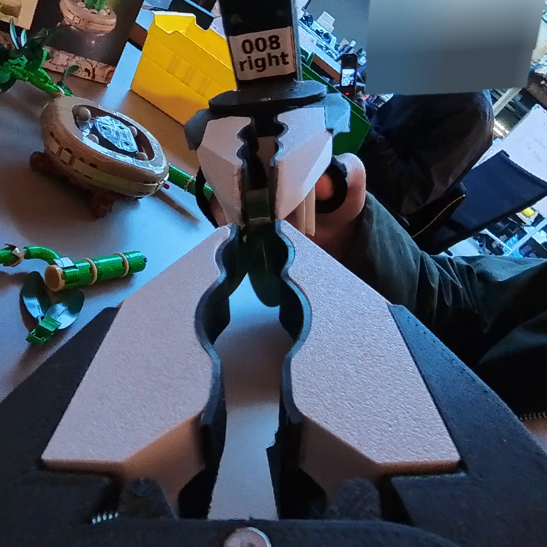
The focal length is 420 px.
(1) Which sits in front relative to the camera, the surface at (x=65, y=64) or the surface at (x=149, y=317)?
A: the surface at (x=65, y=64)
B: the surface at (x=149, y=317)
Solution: B
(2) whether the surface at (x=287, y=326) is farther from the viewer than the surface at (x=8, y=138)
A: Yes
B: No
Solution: B
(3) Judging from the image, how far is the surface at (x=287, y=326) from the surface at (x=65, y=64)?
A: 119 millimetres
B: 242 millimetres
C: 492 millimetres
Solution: C
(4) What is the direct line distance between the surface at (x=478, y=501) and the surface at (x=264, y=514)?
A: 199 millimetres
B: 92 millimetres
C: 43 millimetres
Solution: A
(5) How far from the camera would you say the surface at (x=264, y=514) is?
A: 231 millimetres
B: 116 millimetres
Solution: A
